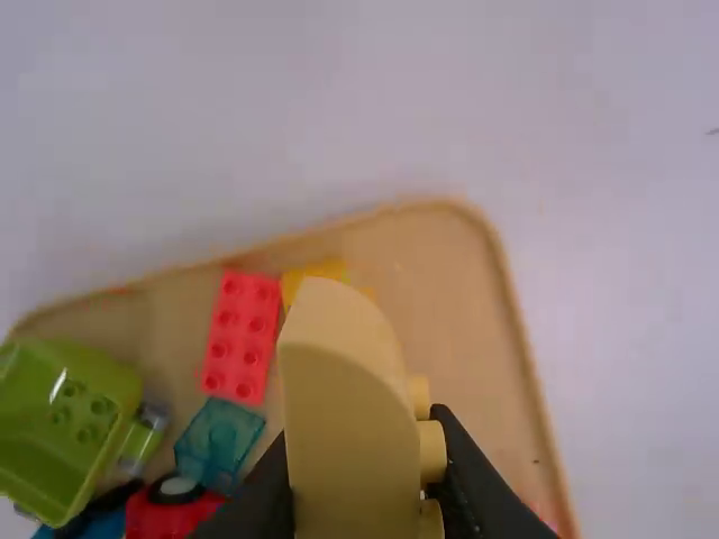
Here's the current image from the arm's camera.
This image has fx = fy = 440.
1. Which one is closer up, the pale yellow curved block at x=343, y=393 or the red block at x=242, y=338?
the pale yellow curved block
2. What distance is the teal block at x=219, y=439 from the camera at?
about 8.6 inches
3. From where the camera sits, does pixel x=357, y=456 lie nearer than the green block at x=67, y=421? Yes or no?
yes
